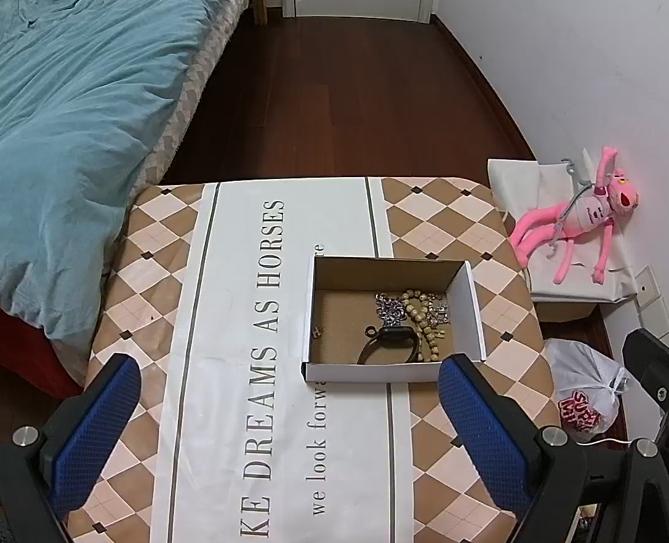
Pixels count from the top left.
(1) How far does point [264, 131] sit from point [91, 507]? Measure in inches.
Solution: 50.7 in
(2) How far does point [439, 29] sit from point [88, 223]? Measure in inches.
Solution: 92.3 in
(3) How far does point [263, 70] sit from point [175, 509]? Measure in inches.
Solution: 68.5 in
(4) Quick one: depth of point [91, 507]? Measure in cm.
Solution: 29.3 cm
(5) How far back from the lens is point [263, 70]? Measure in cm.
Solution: 156.7 cm
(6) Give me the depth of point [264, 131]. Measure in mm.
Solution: 1312 mm
